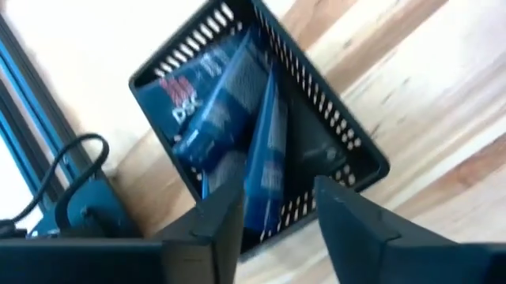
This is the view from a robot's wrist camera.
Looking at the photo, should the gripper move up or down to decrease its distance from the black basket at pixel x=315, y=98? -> Up.
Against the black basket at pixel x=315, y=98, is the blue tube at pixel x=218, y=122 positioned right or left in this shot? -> Left.
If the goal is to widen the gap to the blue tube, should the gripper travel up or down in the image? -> Down.
